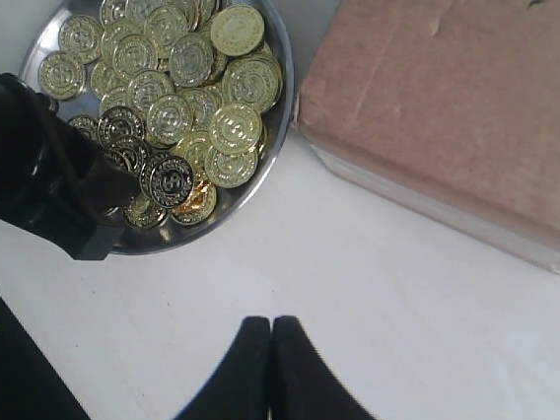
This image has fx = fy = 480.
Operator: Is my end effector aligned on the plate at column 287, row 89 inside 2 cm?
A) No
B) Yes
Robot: A
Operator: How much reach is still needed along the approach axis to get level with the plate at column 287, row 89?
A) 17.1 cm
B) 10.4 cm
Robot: A
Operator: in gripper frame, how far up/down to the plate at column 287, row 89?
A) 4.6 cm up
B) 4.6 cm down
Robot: A
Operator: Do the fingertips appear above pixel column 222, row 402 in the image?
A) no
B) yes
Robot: B
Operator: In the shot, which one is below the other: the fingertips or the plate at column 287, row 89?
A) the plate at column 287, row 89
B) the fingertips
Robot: B
